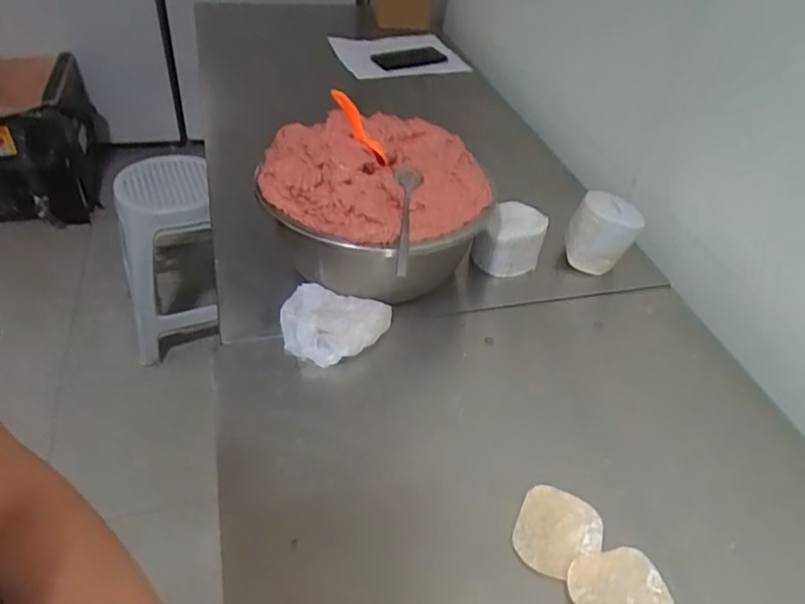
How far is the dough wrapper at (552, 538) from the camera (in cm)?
53.6
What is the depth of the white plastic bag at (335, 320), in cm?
67.3
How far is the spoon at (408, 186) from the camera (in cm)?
65.9
